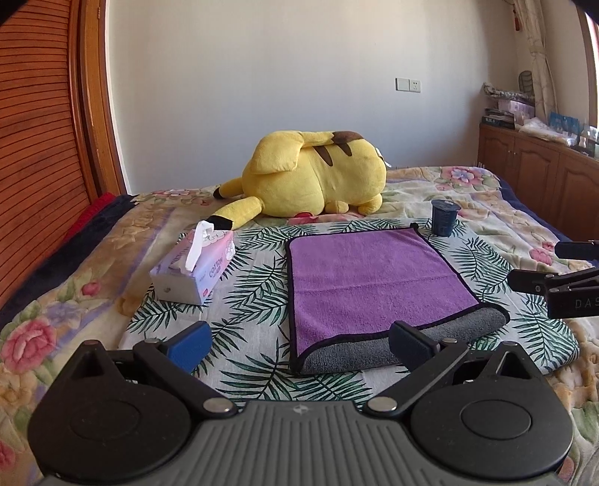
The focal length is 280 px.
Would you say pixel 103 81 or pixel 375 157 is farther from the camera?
pixel 103 81

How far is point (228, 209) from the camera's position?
609 mm

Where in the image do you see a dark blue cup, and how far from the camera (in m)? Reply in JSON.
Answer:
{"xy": [444, 217], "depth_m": 0.515}

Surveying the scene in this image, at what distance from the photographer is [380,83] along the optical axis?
4.497 feet

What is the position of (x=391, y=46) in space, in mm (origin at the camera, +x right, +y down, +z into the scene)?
(530, -1261, 1240)

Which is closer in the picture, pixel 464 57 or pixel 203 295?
pixel 203 295

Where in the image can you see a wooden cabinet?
(539, 175)

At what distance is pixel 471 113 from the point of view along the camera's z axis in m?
1.429

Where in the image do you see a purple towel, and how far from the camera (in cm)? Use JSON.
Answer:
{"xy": [367, 277], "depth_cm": 42.3}

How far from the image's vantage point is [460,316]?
12.47 inches

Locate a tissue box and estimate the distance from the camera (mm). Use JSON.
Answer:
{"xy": [197, 270], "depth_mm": 372}

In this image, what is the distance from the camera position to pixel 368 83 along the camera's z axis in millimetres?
1373

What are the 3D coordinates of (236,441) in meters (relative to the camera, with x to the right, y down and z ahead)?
(-0.014, 0.038, 0.048)

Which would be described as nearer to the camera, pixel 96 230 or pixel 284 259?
pixel 284 259

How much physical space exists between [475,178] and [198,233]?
988 millimetres

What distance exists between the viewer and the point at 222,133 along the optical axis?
149.5 cm

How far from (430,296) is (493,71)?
197.1 centimetres

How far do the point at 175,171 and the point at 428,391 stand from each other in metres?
1.838

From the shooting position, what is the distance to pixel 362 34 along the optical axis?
120.6 cm

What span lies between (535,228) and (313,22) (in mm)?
1518

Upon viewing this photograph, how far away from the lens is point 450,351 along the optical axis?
8.4cm

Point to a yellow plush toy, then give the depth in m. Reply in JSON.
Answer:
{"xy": [315, 179], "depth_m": 0.663}
